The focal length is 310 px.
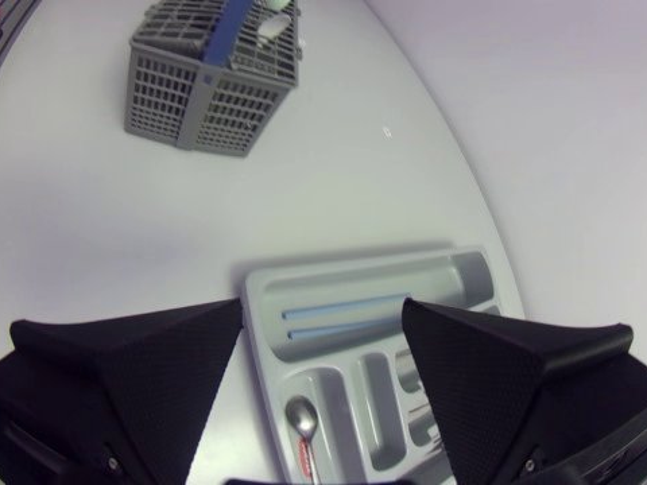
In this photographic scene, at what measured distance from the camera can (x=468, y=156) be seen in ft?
2.151

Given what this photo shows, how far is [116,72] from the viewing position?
265 millimetres

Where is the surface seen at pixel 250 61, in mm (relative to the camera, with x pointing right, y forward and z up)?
(-61, 215, 148)

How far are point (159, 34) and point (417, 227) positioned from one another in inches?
15.99

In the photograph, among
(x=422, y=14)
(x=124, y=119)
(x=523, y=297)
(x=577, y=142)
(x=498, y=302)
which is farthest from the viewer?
(x=422, y=14)

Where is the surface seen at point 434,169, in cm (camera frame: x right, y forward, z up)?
(21.0, 54.2, 13.8)

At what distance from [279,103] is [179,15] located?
128 millimetres

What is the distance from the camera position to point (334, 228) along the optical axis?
35.8 centimetres

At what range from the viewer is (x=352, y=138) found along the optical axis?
440 mm

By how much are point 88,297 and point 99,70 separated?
27.0 cm

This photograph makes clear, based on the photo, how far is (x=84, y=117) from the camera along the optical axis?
0.231m

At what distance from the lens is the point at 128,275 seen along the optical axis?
0.220m

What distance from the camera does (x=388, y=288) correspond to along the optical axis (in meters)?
0.366

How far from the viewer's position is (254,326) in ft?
0.768

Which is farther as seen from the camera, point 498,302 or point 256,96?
point 498,302

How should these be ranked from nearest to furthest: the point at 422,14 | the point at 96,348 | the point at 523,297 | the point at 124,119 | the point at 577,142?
1. the point at 96,348
2. the point at 124,119
3. the point at 577,142
4. the point at 523,297
5. the point at 422,14

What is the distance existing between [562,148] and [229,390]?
2.278 feet

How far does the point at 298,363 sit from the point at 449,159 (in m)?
0.529

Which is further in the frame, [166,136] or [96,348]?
[166,136]

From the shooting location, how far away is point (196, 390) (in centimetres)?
7.3

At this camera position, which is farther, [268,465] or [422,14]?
[422,14]

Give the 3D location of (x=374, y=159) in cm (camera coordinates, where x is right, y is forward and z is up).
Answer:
(7.6, 44.7, 12.5)

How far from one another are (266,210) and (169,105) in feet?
0.481
